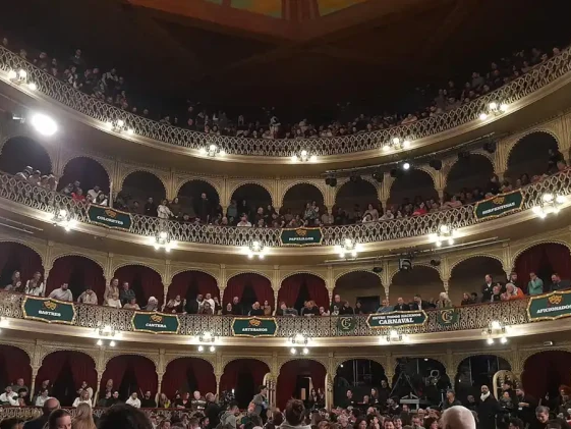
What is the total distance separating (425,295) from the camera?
2235 cm

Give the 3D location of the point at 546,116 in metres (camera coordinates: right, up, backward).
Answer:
(8.08, 3.03, -18.30)

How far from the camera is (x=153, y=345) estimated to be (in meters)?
20.0

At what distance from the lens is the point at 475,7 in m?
19.7

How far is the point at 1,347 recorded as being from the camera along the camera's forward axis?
687 inches

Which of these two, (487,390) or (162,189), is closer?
(487,390)

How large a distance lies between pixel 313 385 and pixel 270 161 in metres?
8.69

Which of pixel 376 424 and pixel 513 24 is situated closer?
pixel 376 424

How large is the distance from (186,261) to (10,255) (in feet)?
20.1

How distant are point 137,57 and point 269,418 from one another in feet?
49.9

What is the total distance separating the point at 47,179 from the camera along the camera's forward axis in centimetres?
1842

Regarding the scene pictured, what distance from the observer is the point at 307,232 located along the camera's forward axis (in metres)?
21.1

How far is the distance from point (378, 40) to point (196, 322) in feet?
39.8

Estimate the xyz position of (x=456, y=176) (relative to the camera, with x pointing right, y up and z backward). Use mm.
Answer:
(6511, 1436, -22378)

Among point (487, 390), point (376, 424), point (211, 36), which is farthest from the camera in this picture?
point (211, 36)

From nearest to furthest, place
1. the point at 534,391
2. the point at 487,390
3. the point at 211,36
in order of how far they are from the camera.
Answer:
the point at 487,390
the point at 534,391
the point at 211,36

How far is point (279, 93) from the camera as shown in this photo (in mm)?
25459

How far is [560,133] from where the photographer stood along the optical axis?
1792cm

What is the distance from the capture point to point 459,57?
22.7 meters

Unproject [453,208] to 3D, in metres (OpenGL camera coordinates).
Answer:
(5.43, 0.20, -19.01)

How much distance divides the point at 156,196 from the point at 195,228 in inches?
143

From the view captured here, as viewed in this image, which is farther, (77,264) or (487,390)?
(77,264)

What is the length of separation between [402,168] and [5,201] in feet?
43.6
